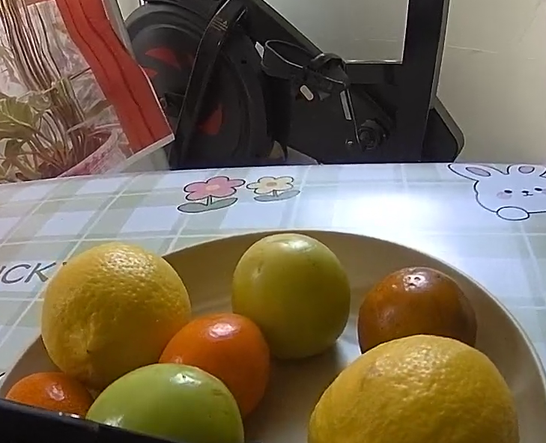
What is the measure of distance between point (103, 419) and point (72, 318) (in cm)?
6.8

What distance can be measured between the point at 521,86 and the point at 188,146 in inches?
29.05

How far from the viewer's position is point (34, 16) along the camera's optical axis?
971 mm

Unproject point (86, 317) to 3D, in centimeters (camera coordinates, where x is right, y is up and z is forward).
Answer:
(-6.0, -3.1, 17.3)

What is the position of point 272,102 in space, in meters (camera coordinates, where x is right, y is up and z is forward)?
(0.004, 0.244, 1.132)

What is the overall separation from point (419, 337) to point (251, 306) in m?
0.08

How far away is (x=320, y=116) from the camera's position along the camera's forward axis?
1.03 meters

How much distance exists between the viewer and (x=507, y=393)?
0.399 feet

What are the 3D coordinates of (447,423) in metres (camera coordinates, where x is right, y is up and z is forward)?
(0.037, -0.039, 0.105)

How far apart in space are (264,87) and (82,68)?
363mm

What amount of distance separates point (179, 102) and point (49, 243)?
926mm

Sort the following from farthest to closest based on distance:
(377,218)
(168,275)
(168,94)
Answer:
(168,94) → (377,218) → (168,275)

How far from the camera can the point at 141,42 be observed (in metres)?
1.18

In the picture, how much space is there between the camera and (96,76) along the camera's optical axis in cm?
107.7

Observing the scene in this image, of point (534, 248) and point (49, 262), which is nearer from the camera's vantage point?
point (534, 248)

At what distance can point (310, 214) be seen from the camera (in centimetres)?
31.4

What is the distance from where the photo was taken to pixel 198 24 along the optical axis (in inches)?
42.36

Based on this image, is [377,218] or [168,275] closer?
[168,275]

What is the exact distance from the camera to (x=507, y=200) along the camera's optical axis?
30.5 centimetres

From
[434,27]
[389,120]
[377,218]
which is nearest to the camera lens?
[377,218]

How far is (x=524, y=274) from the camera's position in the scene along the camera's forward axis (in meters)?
0.24

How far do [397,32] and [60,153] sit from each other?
76.2 centimetres

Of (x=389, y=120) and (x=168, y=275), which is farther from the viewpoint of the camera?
(x=389, y=120)
